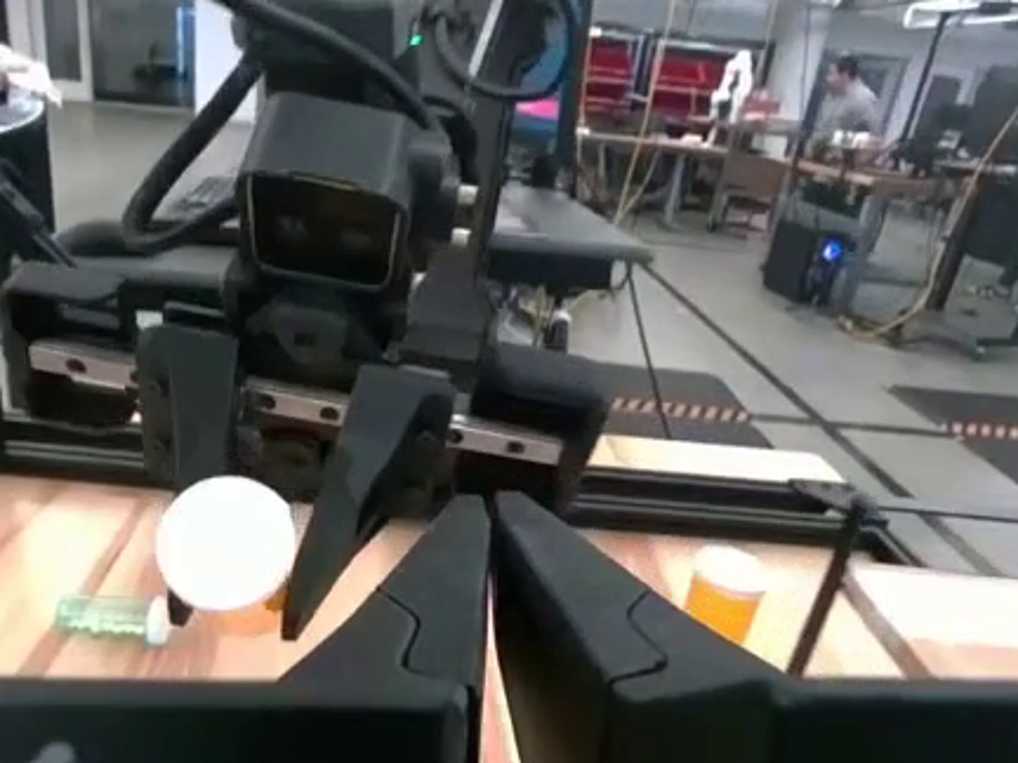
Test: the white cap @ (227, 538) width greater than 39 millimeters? nope
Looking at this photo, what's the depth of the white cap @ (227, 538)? 5.7 inches
